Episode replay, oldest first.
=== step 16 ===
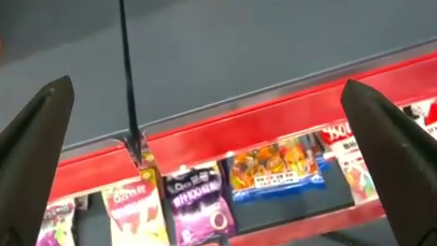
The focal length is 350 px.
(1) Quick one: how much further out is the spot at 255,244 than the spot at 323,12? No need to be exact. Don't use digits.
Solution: thirty-three centimetres
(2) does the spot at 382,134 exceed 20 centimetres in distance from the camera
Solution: nope
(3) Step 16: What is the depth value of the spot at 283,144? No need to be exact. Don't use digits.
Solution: sixty-five centimetres
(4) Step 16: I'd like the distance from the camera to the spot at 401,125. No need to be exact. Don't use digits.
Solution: eleven centimetres
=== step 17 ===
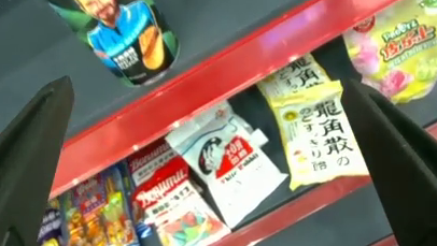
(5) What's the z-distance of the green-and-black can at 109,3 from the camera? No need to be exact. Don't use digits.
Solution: twenty-three centimetres
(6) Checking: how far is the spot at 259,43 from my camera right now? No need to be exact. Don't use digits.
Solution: twenty-nine centimetres
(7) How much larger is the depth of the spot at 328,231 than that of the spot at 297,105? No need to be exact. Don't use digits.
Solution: twenty-seven centimetres
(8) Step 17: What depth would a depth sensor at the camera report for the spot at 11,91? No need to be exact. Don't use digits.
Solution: thirty-six centimetres
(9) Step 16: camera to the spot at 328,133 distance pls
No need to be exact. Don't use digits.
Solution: sixty-five centimetres
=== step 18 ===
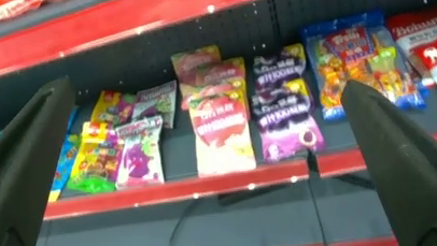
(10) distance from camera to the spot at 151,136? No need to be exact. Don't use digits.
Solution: seventy-one centimetres
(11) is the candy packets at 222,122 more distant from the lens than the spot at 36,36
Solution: yep
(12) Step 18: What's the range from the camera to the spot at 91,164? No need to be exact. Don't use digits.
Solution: seventy-two centimetres
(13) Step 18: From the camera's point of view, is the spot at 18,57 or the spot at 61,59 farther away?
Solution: the spot at 61,59
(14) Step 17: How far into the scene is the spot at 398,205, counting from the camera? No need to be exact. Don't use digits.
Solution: ten centimetres
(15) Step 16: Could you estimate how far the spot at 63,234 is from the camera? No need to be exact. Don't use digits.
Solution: sixty-six centimetres
